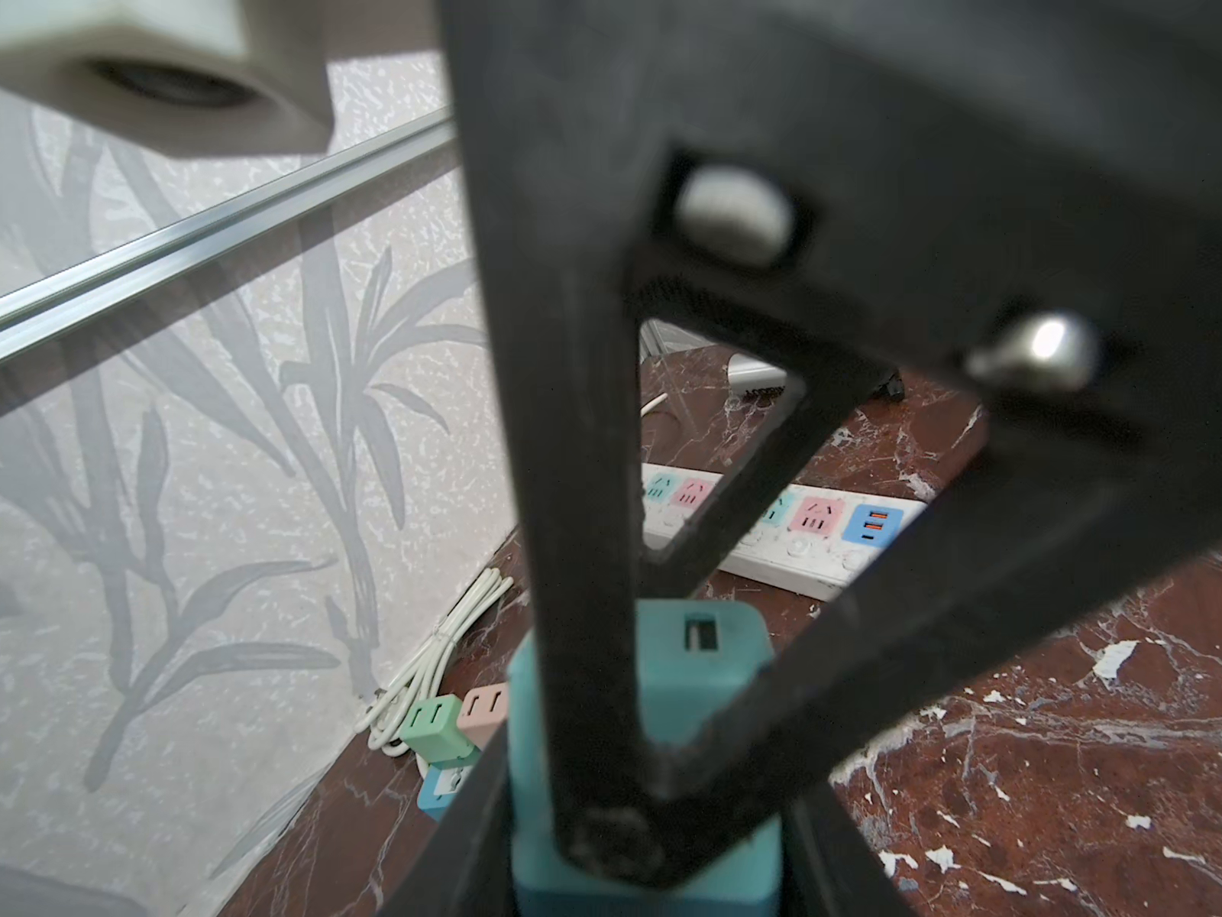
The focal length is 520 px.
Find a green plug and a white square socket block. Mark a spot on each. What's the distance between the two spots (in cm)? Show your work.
Green plug: pixel (427, 730), depth ≈ 34.2 cm
White square socket block: pixel (819, 536), depth ≈ 37.6 cm
Gap across the image ≈ 29.6 cm
Depth gap = 37.6 − 34.2 = 3.4 cm
Distance = √(gap across the image² + depth gap²) = √(29.6² + 3.4²) = 29.8 cm
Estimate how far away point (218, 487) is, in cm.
45.0
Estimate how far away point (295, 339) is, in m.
0.498
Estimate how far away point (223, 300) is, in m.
0.456
